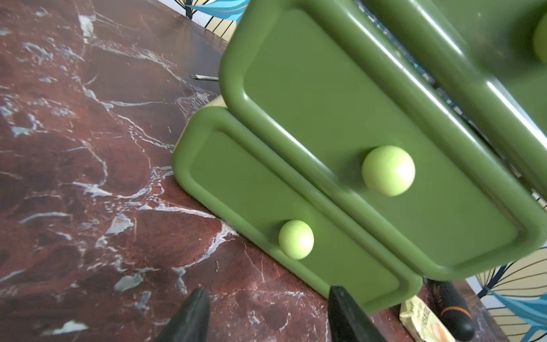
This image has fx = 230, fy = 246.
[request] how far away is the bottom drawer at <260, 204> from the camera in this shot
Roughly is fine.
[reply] roughly 6 inches
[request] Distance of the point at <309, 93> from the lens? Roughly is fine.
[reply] roughly 5 inches
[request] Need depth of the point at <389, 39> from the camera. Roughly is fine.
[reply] roughly 4 inches
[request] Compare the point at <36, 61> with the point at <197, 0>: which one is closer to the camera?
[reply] the point at <36, 61>
